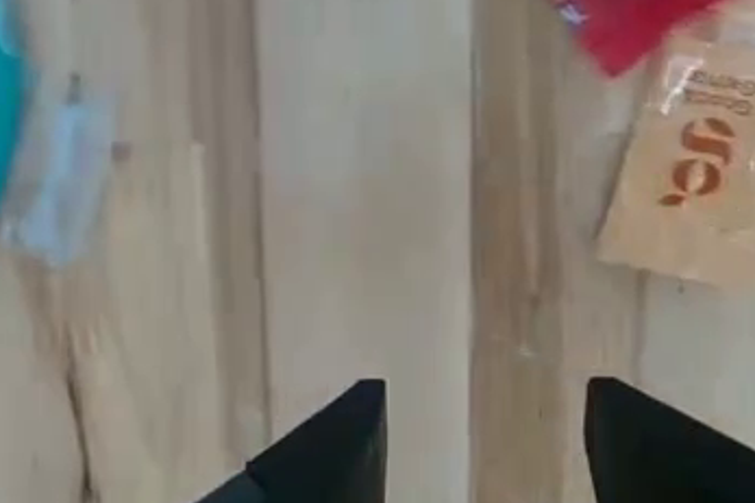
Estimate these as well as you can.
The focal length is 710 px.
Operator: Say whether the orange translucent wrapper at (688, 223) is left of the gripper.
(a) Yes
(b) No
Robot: b
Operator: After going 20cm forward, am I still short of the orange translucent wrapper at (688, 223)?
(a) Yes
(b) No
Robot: b
